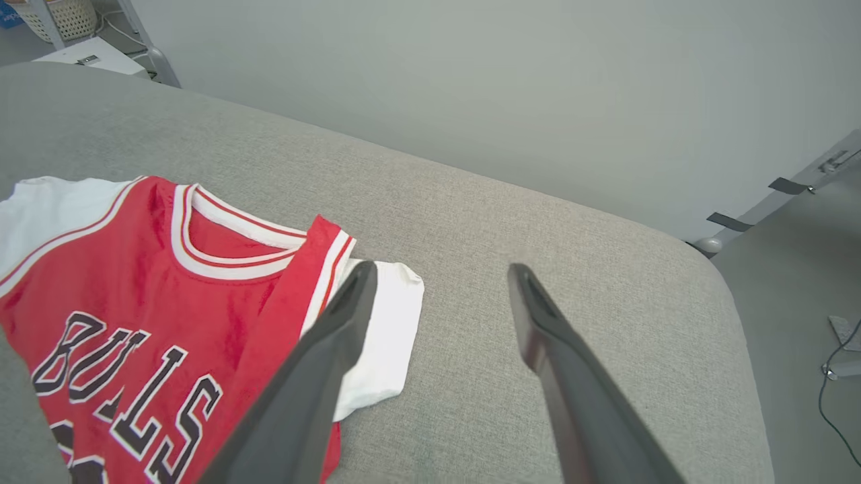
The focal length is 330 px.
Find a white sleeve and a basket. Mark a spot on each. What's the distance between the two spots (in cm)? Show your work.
White sleeve: at (375, 378), depth ≈ 23.7 cm
Basket: at (79, 21), depth ≈ 104.5 cm
Difference across the image ≈ 145.3 cm
Depth difference = 104.5 - 23.7 = 80.8 cm
Total distance = √(difference across the image² + depth difference²) = √(145.3² + 80.8²) = 166.3 cm
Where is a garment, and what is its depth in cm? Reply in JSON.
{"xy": [165, 293], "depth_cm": 25.5}
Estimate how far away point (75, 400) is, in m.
0.202
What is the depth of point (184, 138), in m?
0.374
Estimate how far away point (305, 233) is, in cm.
31.2
